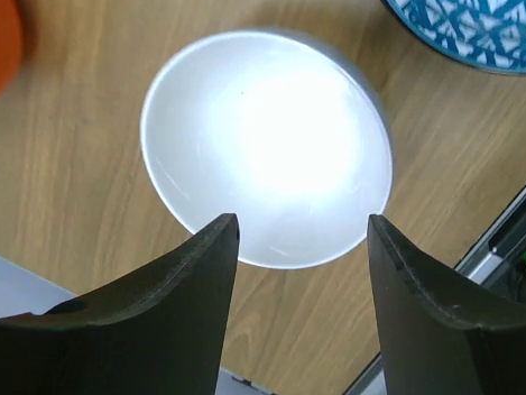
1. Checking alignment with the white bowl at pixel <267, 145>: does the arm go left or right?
For the white bowl at pixel <267, 145>, it's left.
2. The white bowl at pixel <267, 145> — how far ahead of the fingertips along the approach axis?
The white bowl at pixel <267, 145> is 93 millimeters ahead.
